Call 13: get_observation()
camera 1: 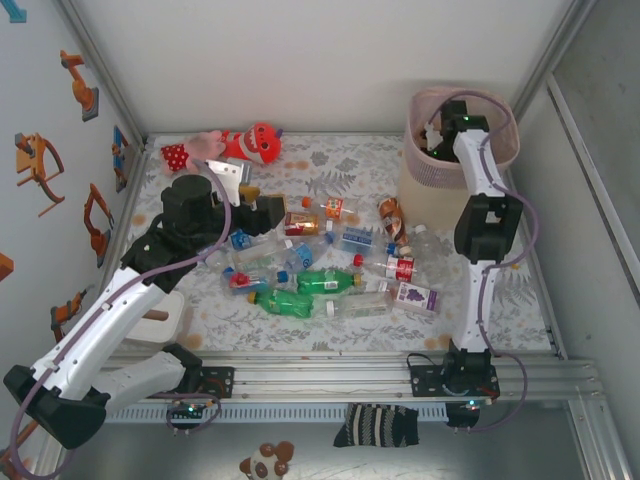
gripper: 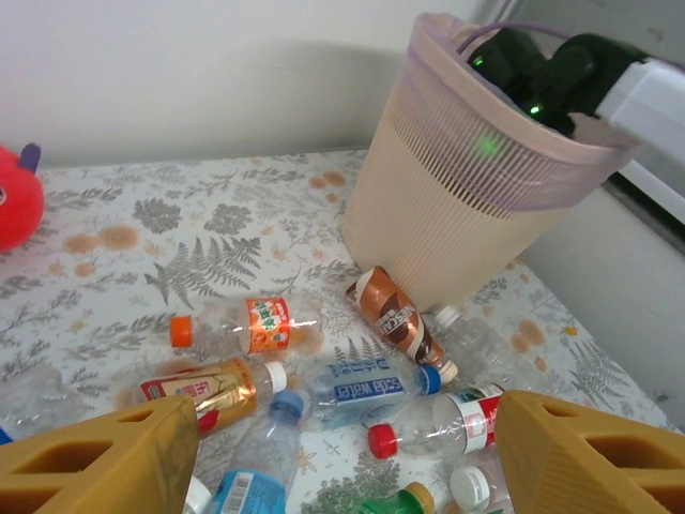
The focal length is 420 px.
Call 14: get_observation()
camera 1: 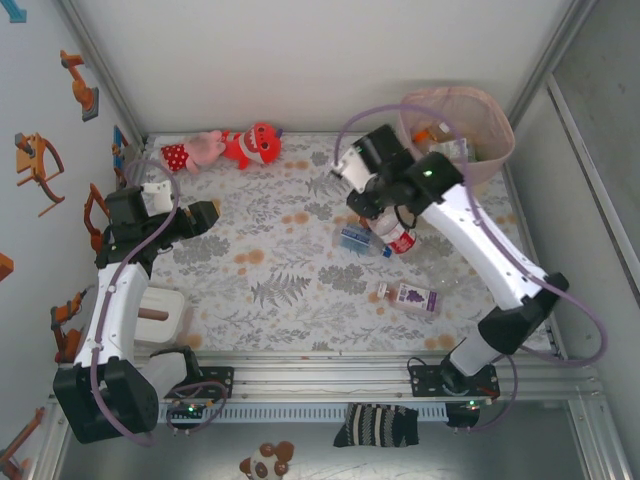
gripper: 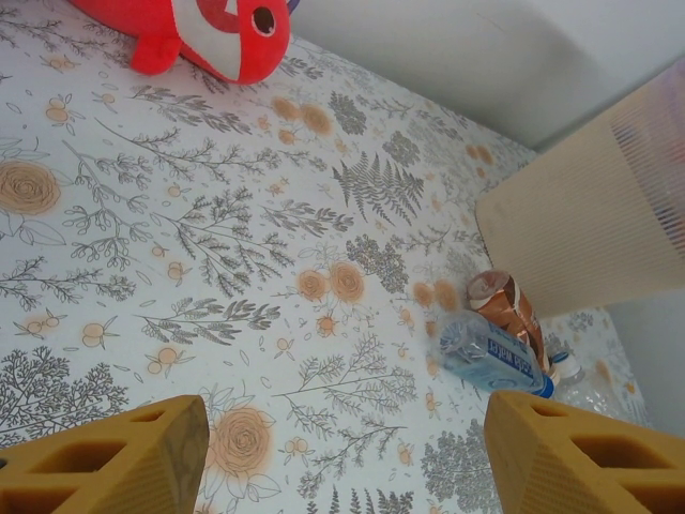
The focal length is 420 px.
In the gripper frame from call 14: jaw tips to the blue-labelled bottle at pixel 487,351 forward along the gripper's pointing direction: 26 cm.
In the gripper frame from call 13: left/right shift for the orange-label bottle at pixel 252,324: Left: 9 cm.
